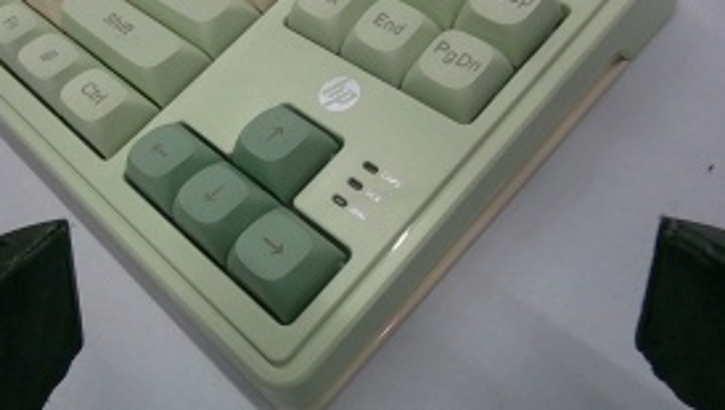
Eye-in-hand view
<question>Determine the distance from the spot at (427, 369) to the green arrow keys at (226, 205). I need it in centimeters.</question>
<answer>5.5 cm</answer>
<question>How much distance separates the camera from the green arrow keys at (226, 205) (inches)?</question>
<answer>4.6 in</answer>
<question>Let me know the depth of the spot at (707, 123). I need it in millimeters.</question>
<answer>148 mm</answer>
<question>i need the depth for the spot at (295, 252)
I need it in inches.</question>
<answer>4.4 in</answer>
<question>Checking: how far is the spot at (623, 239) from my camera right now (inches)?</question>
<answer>5.3 in</answer>
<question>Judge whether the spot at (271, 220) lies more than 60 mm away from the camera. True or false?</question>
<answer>true</answer>
